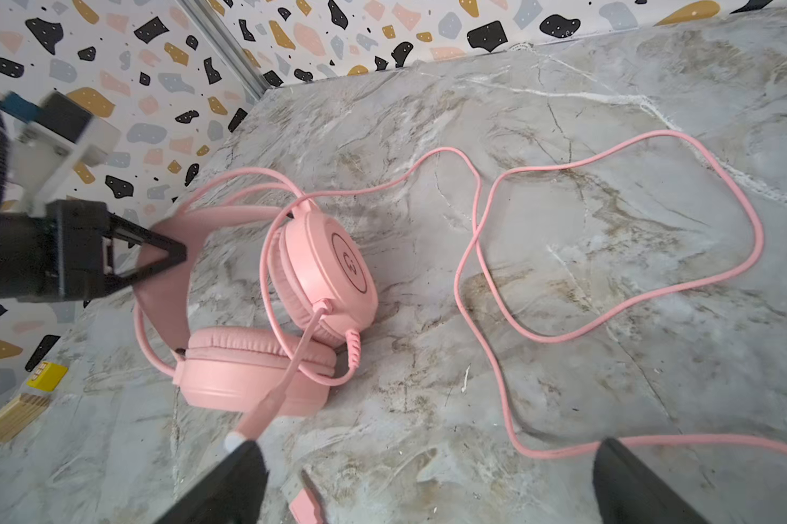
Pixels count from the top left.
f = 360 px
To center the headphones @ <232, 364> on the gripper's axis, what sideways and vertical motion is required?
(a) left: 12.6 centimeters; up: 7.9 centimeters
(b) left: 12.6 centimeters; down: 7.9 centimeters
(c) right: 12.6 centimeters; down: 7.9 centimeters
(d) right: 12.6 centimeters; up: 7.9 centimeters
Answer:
b
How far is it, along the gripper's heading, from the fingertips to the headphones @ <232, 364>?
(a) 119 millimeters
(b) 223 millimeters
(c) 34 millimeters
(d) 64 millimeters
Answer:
a
